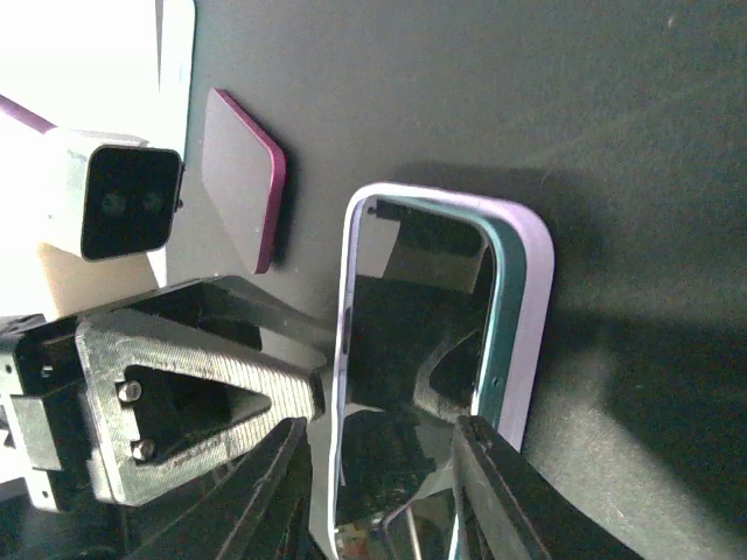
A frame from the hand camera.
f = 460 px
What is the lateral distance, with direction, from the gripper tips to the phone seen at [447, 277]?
1.7 cm right.
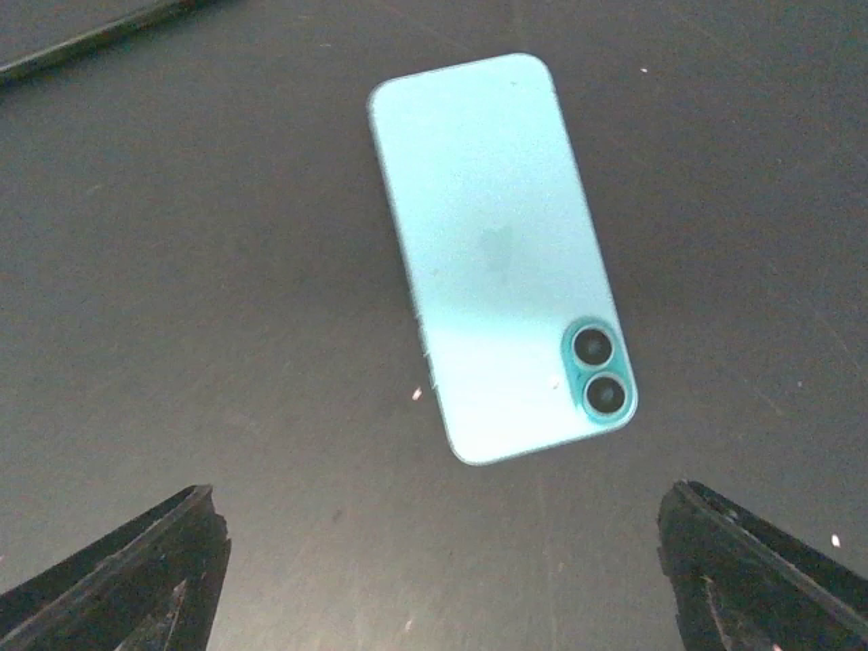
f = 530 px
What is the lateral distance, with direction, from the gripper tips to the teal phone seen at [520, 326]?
2.9 cm right.
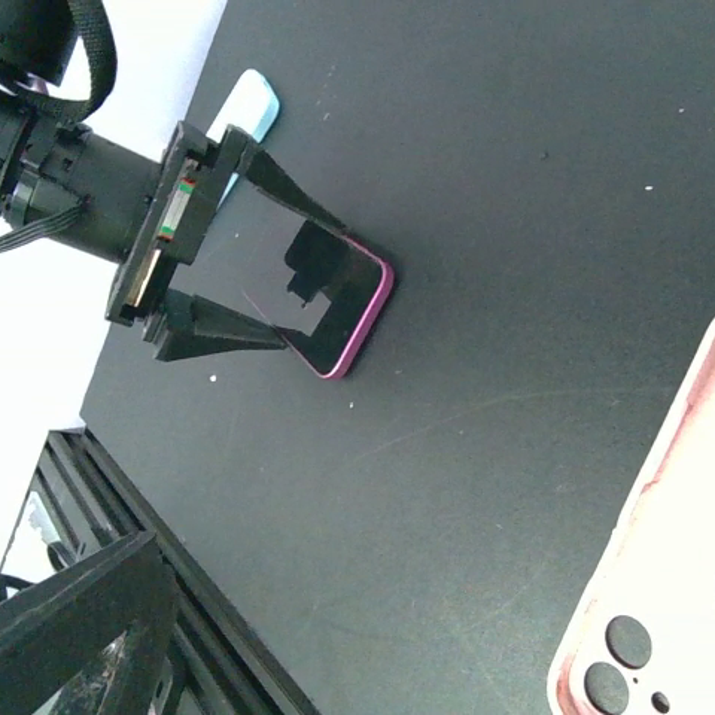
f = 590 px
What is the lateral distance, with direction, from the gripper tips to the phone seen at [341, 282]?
5.7 cm left.
